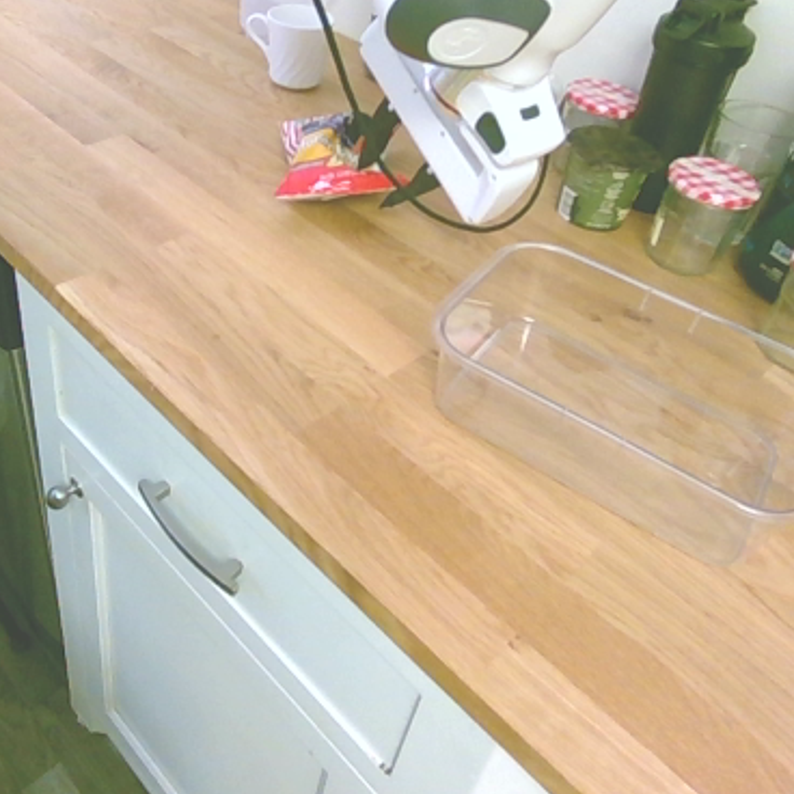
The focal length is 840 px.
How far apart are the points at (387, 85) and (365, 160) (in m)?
0.09
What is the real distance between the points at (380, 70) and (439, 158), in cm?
9.8
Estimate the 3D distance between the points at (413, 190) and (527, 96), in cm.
15.0
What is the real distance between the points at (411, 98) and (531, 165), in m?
0.12
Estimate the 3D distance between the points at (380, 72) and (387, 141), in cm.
7.5
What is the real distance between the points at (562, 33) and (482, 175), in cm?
13.5
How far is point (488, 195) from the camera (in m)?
0.67
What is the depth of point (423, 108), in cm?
70.6
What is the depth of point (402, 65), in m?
0.71
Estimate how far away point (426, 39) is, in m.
0.54
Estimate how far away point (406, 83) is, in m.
0.71
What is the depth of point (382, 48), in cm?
72.6
